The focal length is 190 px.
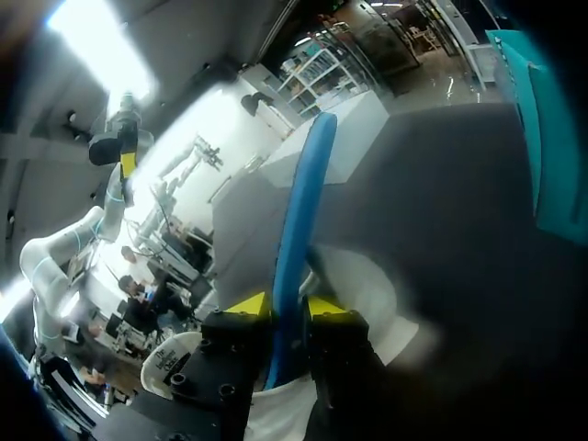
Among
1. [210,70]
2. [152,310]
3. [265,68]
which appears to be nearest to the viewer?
[152,310]

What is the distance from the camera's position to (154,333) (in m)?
2.927

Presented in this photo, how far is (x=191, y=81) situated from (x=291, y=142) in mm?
4851

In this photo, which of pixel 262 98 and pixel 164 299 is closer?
pixel 164 299

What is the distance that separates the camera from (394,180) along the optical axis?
0.924 feet

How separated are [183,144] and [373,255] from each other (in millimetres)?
1669

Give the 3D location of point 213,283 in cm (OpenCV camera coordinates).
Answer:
(-76.2, 61.9, 181.5)

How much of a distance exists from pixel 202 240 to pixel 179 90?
369.8cm

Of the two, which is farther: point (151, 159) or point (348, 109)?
point (151, 159)

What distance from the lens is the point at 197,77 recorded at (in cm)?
337.9

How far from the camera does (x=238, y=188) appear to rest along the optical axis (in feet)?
4.755

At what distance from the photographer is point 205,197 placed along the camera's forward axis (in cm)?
412.6

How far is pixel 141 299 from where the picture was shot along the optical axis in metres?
1.557

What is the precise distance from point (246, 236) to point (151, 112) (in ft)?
15.365

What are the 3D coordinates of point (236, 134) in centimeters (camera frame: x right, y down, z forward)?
(-123.2, -210.1, 418.7)

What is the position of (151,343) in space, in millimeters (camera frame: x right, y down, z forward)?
(-3233, 2840, 3050)

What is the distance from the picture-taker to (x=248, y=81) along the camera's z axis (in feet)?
12.971

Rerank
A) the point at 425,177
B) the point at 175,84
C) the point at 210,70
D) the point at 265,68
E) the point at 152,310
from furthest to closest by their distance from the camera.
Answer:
1. the point at 265,68
2. the point at 210,70
3. the point at 175,84
4. the point at 152,310
5. the point at 425,177

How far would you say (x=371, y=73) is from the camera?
240.9cm

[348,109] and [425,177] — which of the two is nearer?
[425,177]

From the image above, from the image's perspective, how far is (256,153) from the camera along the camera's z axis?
14.801 feet

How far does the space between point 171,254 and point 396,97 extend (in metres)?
4.088

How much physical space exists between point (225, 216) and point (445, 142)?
108.5 cm
